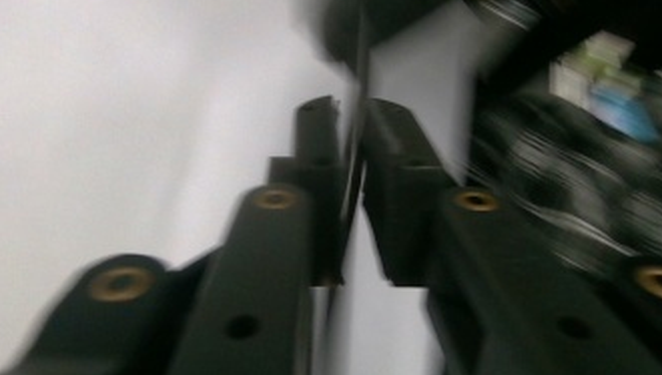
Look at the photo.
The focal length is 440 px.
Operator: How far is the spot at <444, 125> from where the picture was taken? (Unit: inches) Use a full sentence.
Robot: The depth of the spot at <444, 125> is 8.8 in.
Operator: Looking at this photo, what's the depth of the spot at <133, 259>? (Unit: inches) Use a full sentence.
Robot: The range from the camera to the spot at <133, 259> is 2.6 in.
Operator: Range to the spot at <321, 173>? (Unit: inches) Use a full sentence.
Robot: The estimated depth of the spot at <321, 173> from the camera is 3.4 in.
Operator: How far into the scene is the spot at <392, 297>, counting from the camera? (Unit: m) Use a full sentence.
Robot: In camera coordinates, the spot at <392, 297> has a depth of 0.184 m.
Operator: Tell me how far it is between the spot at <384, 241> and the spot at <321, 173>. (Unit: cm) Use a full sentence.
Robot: The 3D distance between the spot at <384, 241> and the spot at <321, 173> comes to 1.9 cm.
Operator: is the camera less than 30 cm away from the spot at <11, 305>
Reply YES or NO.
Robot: YES.
